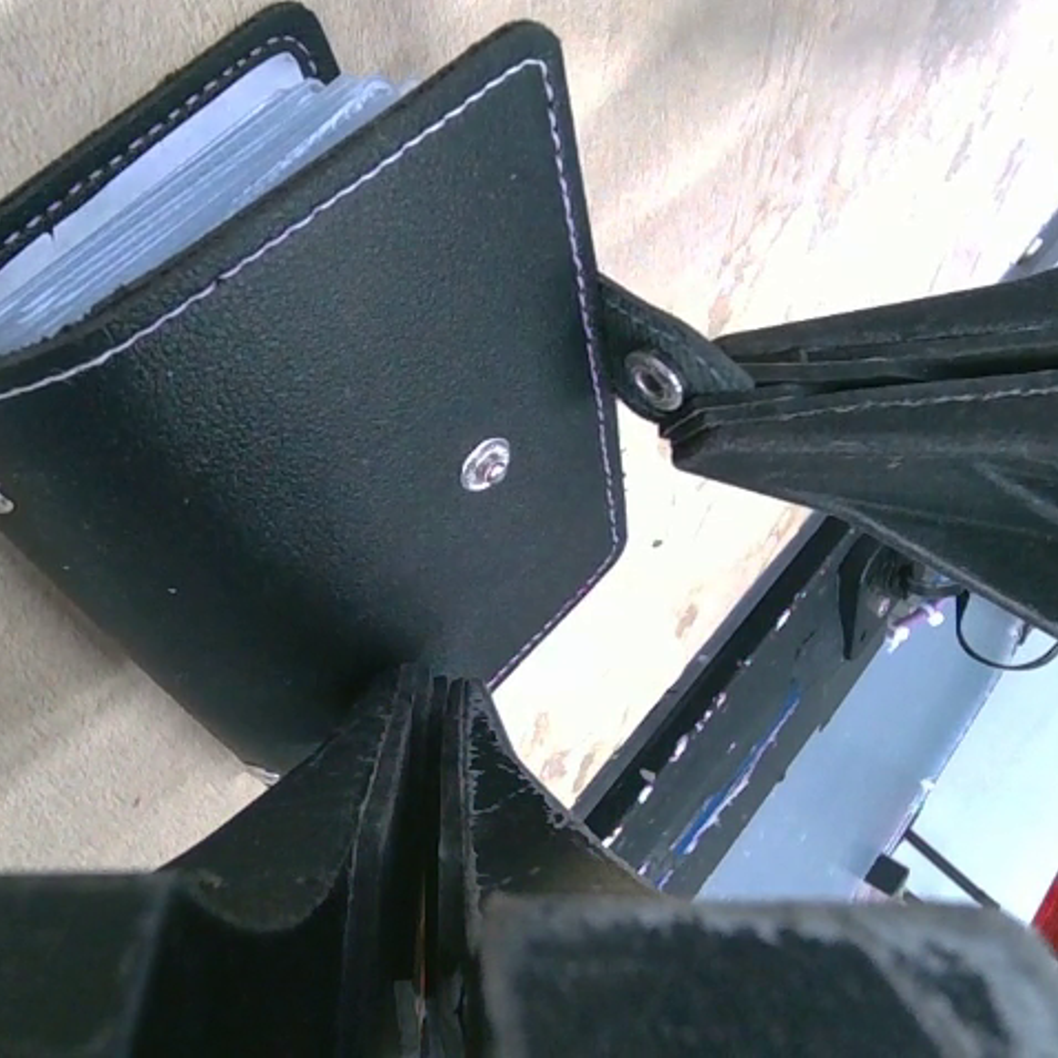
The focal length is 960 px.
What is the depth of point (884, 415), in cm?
11.7
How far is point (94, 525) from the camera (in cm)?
10.1
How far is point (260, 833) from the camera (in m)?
0.083
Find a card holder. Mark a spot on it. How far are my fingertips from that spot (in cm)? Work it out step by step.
Where the fingertips would meet: pixel (433, 689), depth ≈ 14.8 cm
Card holder: pixel (291, 459), depth ≈ 10.9 cm
Ahead = object depth − fingertip depth = 10.9 − 14.8 = -3.9 cm
Right of the fingertips ≈ -1.4 cm
Down from the fingertips ≈ -3.3 cm
Distance = √(ahead² + right² + down²) = √((-3.9)² + (-1.4)² + (-3.3)²) = 5.3 cm
